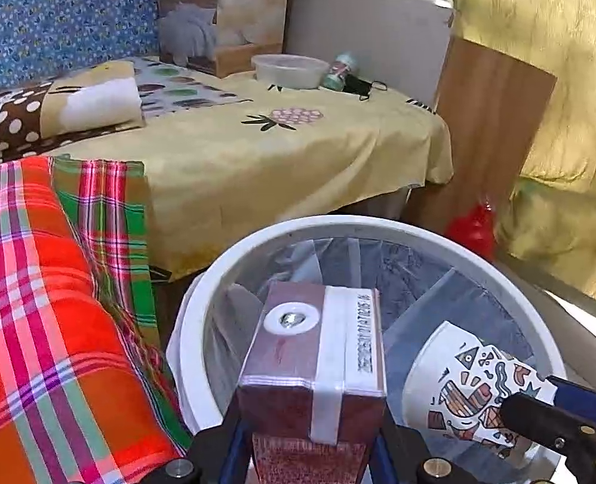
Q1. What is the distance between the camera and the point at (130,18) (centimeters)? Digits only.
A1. 108.8

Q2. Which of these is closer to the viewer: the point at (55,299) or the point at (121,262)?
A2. point at (55,299)

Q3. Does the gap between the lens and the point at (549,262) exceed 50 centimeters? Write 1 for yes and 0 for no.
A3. 1

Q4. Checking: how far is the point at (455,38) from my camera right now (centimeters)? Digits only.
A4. 81.0

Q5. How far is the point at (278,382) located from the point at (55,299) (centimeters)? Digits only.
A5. 16.5

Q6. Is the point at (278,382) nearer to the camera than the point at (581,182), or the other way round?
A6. point at (278,382)

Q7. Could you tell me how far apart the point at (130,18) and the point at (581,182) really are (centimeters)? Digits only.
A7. 154.9

